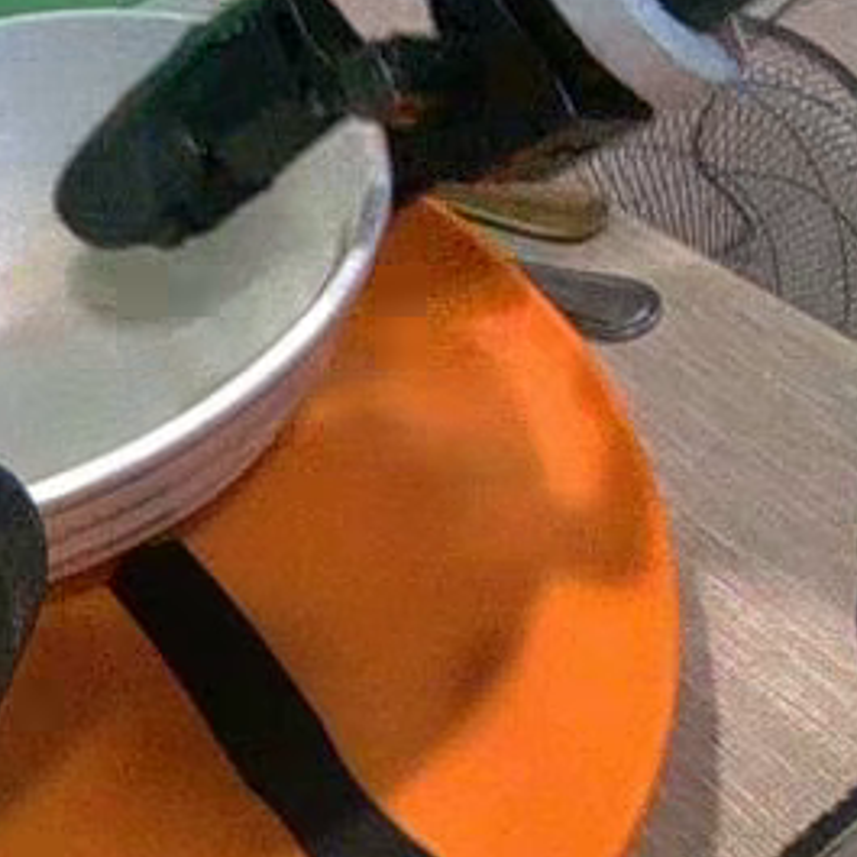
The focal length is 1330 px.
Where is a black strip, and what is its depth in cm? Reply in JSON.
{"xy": [257, 729], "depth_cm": 24.1}
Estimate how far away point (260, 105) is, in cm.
22.1
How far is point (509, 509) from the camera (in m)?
0.265
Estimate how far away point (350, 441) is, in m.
0.285
